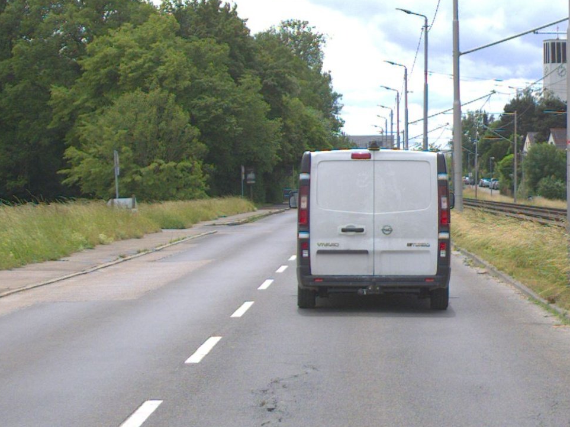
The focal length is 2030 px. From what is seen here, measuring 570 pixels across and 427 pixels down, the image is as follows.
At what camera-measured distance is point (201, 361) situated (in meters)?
17.7

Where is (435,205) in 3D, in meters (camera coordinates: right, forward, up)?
(1.73, 23.29, 0.09)

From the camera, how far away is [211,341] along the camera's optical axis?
19929 mm

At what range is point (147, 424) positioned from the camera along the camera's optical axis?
1304 centimetres

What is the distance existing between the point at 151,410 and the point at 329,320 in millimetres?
9298

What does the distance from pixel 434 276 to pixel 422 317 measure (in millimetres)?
611

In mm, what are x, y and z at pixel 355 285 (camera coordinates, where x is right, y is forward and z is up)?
(806, 23159, -817)

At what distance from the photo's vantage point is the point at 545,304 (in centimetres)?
2623

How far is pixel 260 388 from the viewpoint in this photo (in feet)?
50.1

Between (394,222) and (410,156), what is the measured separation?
0.79 meters

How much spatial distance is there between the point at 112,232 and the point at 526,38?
44.3ft

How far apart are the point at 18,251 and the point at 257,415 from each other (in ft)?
87.8

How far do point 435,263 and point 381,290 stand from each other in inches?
27.7

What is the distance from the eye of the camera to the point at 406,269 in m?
23.3

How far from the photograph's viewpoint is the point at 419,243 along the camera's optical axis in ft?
76.4

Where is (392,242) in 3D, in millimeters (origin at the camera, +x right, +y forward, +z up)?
(1239, 23295, -337)

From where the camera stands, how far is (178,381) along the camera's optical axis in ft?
51.9

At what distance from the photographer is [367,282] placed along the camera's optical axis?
76.1 feet
